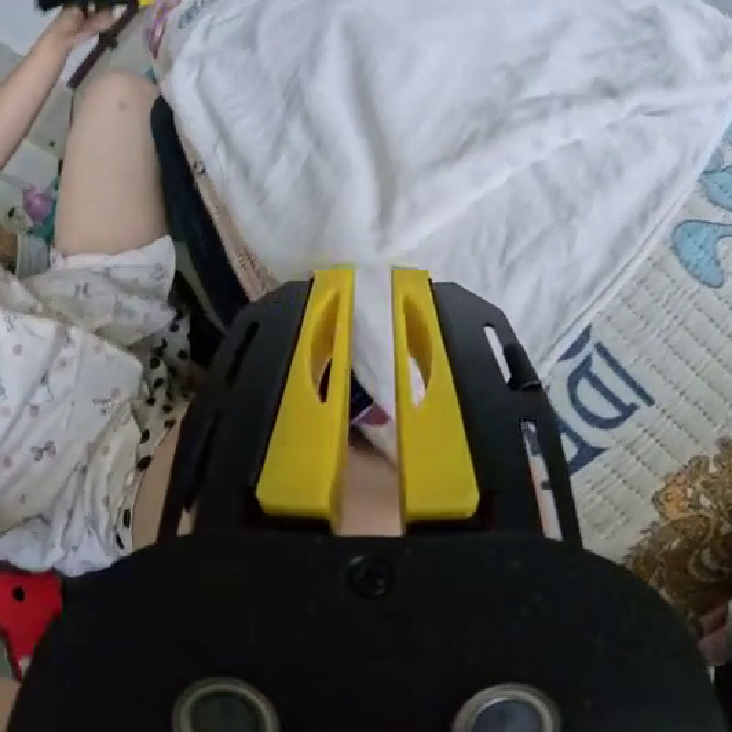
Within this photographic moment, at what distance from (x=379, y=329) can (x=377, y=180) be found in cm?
13.0

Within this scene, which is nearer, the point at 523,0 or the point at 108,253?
the point at 523,0

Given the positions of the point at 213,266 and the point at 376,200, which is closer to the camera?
the point at 376,200

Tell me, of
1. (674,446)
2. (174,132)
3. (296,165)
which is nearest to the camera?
(674,446)

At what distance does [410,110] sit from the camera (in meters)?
0.30

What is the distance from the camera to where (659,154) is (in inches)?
8.91

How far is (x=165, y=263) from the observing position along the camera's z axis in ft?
2.05

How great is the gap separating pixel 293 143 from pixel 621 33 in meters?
0.35

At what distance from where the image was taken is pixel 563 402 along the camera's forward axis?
0.901 ft

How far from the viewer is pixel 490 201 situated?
0.907ft

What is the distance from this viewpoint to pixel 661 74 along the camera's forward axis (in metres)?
0.21

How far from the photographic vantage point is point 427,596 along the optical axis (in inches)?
1.98

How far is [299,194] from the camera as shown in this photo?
0.35 meters

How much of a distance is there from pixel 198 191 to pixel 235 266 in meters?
0.15

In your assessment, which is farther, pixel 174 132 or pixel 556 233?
pixel 174 132

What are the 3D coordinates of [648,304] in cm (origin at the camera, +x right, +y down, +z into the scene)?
(21.4, -3.7, 24.6)

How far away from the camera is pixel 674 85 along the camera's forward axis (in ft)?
0.68

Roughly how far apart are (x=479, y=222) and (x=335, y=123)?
0.18 metres

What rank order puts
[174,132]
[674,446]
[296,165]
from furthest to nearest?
[174,132] → [296,165] → [674,446]

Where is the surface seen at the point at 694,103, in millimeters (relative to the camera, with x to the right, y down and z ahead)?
(283, -204, 205)

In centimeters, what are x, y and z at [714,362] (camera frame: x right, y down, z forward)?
(26.0, 1.2, 22.4)

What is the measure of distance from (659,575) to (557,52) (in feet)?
1.47

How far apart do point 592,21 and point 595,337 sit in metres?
0.30
